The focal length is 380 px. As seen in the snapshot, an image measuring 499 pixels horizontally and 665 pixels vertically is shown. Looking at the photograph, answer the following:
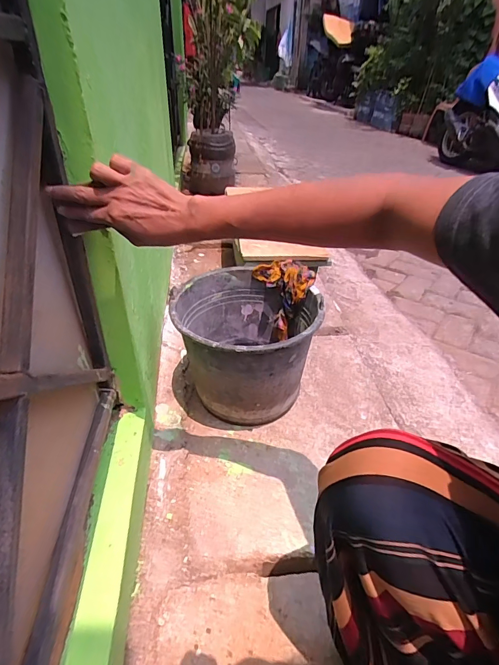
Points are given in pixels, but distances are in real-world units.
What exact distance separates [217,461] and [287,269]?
0.43 metres

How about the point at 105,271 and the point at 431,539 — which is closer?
the point at 431,539

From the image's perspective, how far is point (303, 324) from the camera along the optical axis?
0.85m

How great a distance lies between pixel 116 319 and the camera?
58.9 cm

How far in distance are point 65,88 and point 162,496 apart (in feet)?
2.06

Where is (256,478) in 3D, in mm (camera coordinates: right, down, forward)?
(12, 278, 720)

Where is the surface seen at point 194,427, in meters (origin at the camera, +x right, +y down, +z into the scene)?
(-0.119, 0.206, 0.815)

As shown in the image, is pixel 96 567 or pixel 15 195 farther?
pixel 96 567

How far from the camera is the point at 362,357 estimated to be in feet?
3.35

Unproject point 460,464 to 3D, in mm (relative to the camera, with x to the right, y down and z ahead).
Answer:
(181, 113, 323)

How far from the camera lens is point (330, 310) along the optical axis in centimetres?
118.9

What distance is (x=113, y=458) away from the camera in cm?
61.8

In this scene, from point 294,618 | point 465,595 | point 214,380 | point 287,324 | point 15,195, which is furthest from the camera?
point 287,324

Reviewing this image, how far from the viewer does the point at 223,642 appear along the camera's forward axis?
0.51m

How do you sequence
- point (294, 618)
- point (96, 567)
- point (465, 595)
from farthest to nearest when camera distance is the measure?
point (294, 618)
point (96, 567)
point (465, 595)

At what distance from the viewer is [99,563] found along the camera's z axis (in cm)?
48.5

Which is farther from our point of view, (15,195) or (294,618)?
(294,618)

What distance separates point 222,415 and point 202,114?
2141 mm

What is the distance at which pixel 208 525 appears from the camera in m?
0.65

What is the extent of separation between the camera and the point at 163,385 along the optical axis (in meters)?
0.90

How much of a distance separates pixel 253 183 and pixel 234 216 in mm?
2291

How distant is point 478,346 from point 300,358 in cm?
80.6

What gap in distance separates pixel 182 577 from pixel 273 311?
54.9 centimetres
